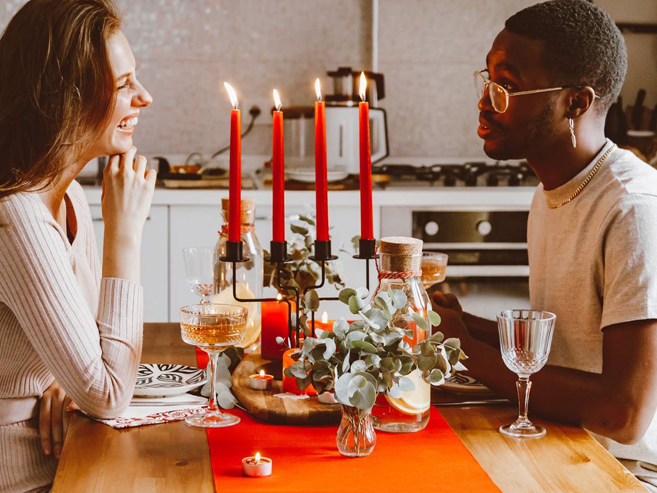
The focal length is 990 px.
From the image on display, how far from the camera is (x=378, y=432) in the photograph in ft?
4.35

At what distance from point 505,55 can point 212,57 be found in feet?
6.76

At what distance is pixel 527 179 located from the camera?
3.16 metres

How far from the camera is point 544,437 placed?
1.32 m

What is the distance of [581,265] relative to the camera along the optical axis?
4.96 feet

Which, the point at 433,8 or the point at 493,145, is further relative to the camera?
the point at 433,8

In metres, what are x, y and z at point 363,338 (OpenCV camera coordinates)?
(0.04, 0.11, 1.15)

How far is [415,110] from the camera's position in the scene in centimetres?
358

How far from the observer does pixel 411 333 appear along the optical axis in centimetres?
118

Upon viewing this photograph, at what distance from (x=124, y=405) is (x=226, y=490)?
300 mm

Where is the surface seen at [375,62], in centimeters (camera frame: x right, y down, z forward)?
(17, -65, 350)

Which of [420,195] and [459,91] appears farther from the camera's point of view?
[459,91]

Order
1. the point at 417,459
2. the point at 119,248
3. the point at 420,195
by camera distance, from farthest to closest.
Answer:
the point at 420,195, the point at 119,248, the point at 417,459

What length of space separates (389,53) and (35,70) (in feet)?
7.24

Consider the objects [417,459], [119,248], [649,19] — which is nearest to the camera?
[417,459]

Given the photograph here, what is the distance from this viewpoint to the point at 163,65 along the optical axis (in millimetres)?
3459

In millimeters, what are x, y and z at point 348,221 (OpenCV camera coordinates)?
(60, -77, 3005)

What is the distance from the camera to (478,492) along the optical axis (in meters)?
1.12

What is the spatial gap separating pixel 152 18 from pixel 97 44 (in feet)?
6.60

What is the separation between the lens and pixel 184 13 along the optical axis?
3450mm

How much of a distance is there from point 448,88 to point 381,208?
2.54 ft

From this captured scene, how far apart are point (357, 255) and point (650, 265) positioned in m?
0.40

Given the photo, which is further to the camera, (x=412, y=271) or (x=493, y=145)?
(x=493, y=145)
